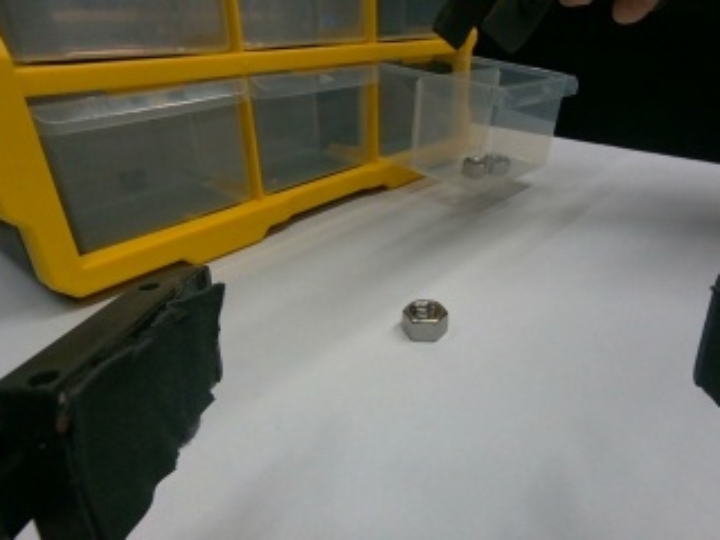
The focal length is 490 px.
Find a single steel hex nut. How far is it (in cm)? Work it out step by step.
Position in the image: (424, 318)
Edges: (401, 320), (446, 320)
Apparent size = 446 - 401 = 45 px
Physical size ~ 2.2 cm
Distance from the camera = focal length * physical size / apparent size = 490 * 2.2 / 45 = 24.0 cm
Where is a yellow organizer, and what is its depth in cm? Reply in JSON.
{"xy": [3, 136], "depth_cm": 21.3}
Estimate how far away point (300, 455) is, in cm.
18.2
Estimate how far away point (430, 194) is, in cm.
43.0
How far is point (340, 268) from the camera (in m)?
0.308
